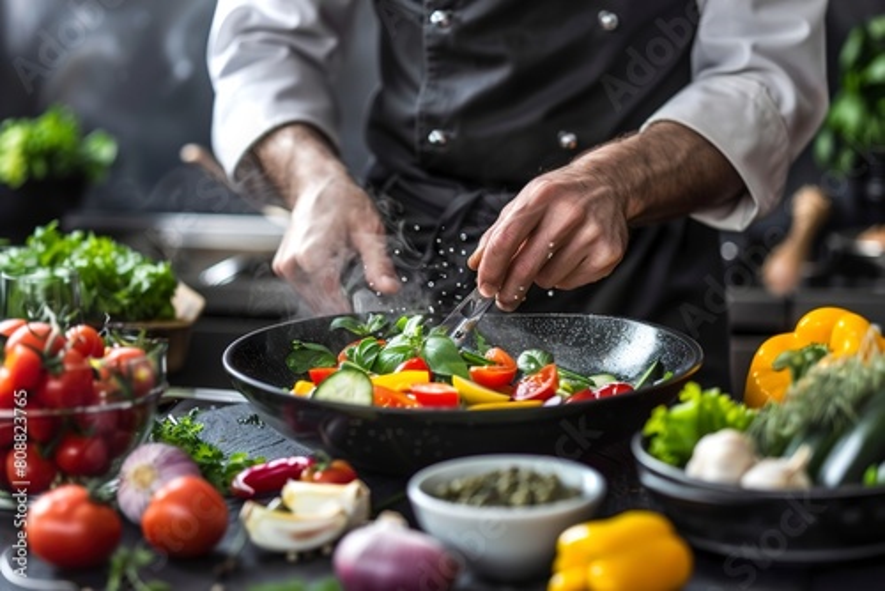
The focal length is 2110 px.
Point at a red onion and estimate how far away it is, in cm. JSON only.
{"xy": [149, 475], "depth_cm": 131.3}
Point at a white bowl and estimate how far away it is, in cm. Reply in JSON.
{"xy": [503, 524], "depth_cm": 119.0}
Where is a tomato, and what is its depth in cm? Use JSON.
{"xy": [73, 528], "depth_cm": 124.1}
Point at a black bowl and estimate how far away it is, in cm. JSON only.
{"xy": [468, 427], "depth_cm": 132.9}
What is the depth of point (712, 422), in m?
1.292
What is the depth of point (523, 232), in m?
1.534
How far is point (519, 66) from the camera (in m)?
1.885
